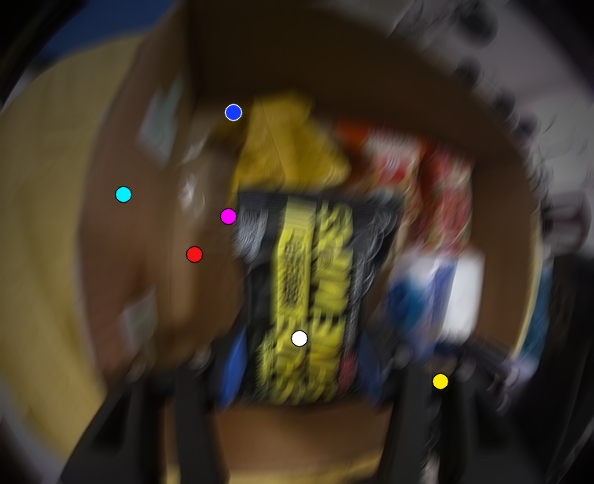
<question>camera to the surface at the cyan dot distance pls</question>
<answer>8.8 centimetres.</answer>
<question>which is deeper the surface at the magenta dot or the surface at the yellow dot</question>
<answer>The surface at the magenta dot.</answer>
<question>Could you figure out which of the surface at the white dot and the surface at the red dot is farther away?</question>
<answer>The surface at the red dot.</answer>
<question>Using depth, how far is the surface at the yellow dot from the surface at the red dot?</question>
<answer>17.0 centimetres.</answer>
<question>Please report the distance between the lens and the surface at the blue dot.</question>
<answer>15.8 centimetres.</answer>
